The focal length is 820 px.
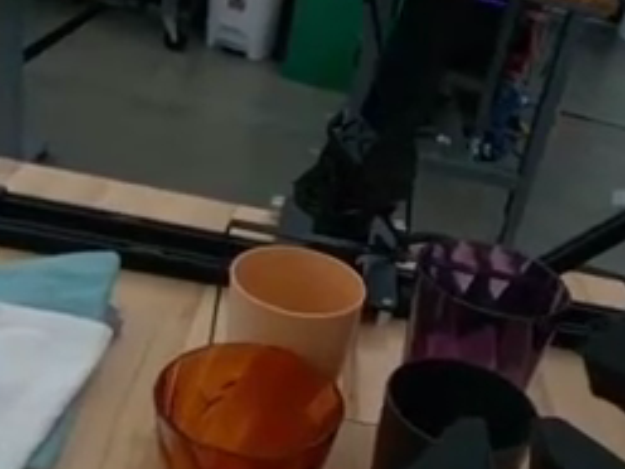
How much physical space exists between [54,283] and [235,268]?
0.269 metres

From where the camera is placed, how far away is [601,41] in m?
6.088

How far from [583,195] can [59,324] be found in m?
3.332

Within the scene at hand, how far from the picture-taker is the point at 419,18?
64.5 cm

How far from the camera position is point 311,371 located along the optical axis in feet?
1.421

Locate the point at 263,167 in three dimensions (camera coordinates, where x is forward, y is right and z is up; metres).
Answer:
(3.264, -0.175, 0.249)

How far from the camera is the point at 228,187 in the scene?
3057mm

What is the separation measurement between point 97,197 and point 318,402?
0.536 m

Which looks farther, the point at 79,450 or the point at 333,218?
the point at 333,218

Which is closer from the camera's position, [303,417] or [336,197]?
[303,417]

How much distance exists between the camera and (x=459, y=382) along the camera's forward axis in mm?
415

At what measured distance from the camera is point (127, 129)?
336.5 cm

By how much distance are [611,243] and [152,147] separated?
2659mm

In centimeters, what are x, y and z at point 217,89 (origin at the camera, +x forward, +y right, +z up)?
(399.7, -41.7, 66.0)

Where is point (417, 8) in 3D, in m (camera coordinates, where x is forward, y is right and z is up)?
(0.641, 0.082, 0.172)

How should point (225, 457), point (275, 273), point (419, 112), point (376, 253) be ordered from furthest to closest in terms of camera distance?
point (376, 253)
point (419, 112)
point (275, 273)
point (225, 457)

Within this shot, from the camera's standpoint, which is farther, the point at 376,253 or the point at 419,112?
the point at 376,253

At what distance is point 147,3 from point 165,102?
1.383 m

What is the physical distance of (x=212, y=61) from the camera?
4.384m

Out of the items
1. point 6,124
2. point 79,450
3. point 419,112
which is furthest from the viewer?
point 6,124

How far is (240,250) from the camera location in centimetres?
82.4

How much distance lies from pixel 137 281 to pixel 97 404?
0.598ft

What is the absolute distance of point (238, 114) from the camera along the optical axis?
376.0 centimetres
